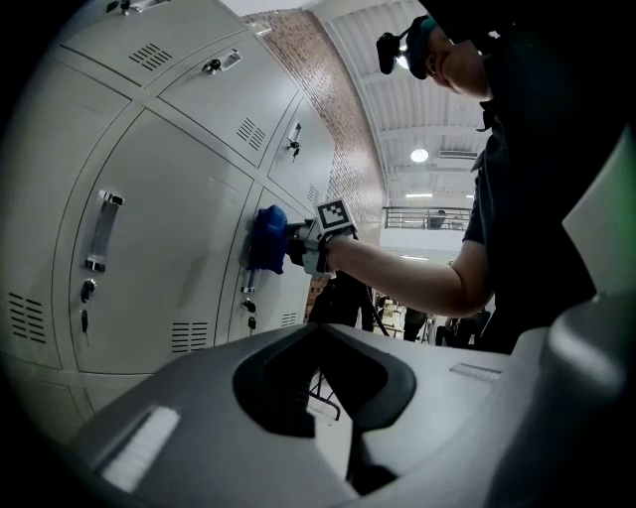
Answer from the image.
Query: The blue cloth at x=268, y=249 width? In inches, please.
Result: ~3.1in
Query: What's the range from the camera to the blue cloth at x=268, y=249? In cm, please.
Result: ~31.3cm
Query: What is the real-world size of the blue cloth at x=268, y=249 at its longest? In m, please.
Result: ~0.140m
